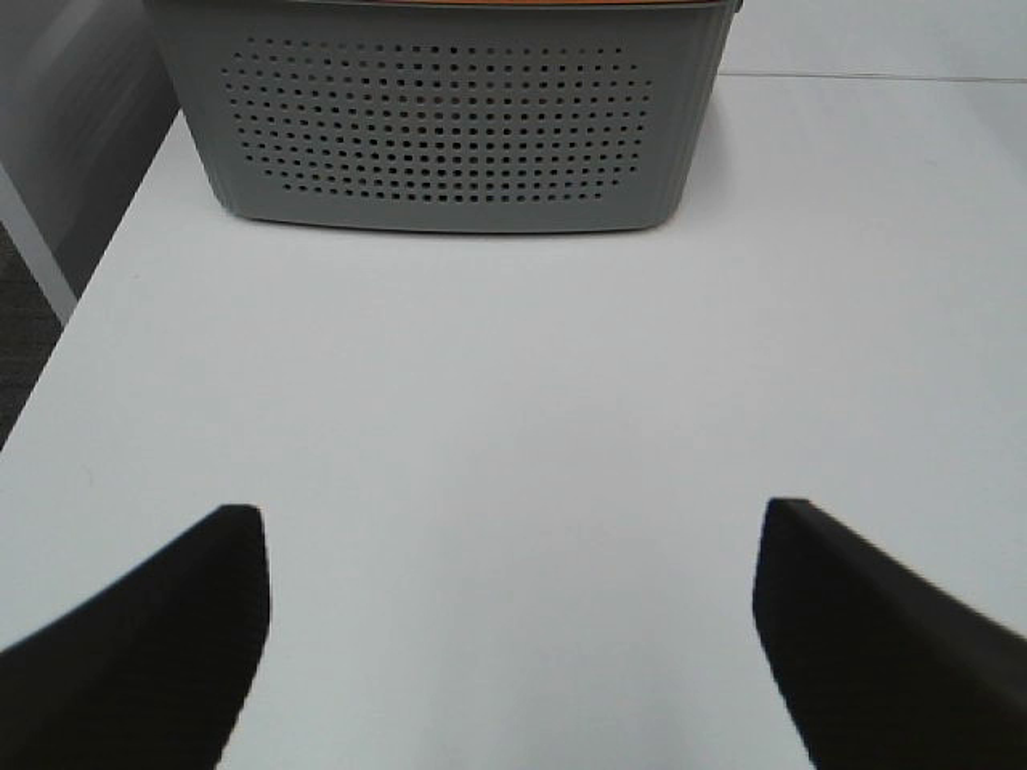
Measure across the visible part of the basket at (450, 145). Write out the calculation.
Real size ≈ 31.6 cm
Opposite edges: (186, 117), (703, 117)
Apparent size = 703 - 186 = 517 px
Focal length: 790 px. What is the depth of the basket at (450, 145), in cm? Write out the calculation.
Distance from the camera = focal length × real size / apparent size = 790 × 31.6 / 517 = 48.3 cm
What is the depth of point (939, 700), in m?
0.08
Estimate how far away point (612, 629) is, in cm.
36.7
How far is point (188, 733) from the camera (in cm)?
9.4
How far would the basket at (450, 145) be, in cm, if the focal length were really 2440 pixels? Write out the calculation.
Distance from the camera = focal length × real size / apparent size = 2440 × 31.6 / 517 = 149.1 cm
